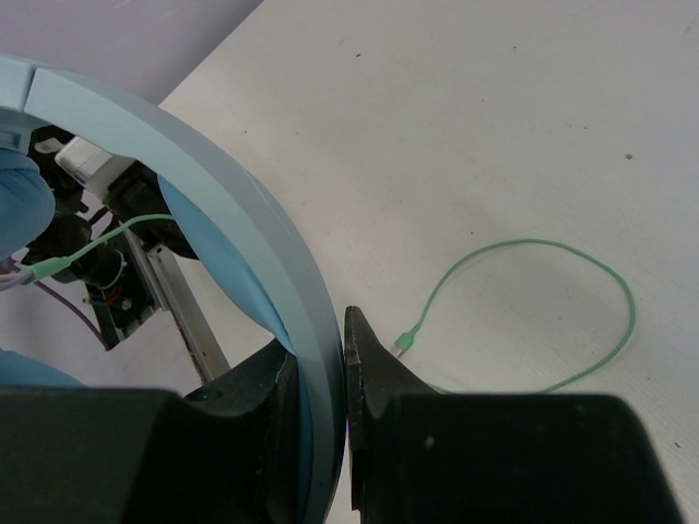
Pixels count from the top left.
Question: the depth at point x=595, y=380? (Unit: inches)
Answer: 14.5

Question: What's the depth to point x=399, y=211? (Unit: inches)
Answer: 20.3

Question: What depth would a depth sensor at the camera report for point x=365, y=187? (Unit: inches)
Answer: 21.6

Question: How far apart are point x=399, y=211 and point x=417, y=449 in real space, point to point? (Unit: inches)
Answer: 19.4

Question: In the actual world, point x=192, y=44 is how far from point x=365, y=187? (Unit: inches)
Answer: 21.4

